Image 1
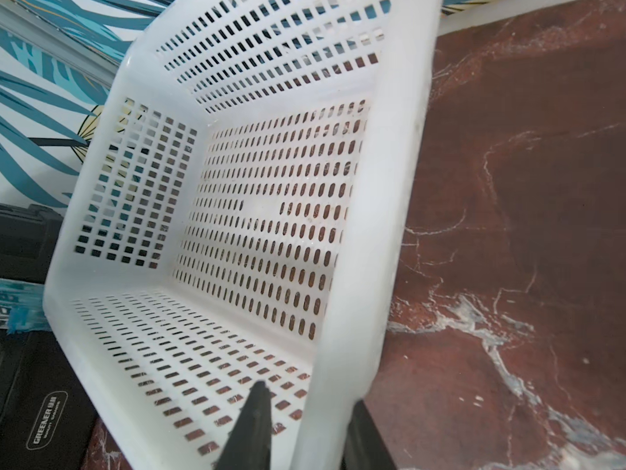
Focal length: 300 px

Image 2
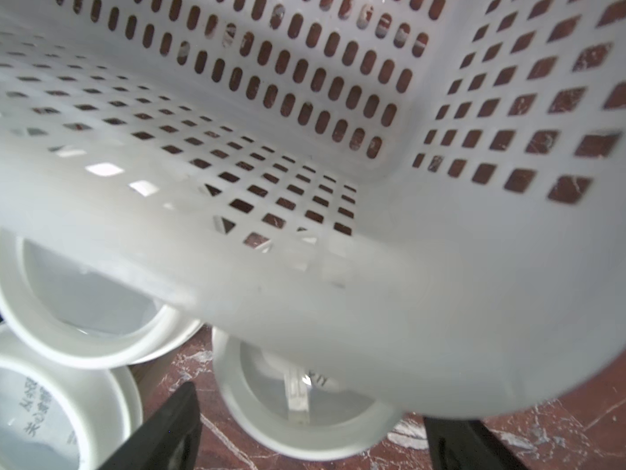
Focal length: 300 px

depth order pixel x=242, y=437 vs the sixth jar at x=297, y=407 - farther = Pixel x=242, y=437
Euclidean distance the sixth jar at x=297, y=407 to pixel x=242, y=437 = 0.121 metres
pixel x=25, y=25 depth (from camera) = 0.142 metres
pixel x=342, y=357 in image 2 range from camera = 0.065 metres
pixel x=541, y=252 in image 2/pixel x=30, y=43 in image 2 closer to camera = Pixel x=541, y=252 in image 2
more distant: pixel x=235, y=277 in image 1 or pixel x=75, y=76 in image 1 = Pixel x=75, y=76 in image 1
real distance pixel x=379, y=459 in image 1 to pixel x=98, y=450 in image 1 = 0.449 metres
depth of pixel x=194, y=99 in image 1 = 0.342 metres
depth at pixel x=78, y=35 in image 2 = 0.148 metres
